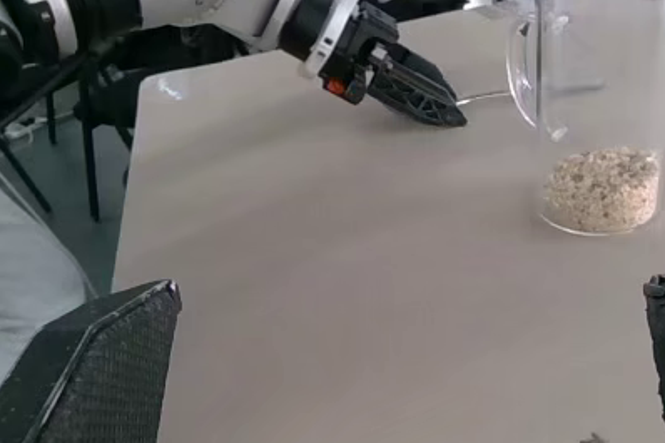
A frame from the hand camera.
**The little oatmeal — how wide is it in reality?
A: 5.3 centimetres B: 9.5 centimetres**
A

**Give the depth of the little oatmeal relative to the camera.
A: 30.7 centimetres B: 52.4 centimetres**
A

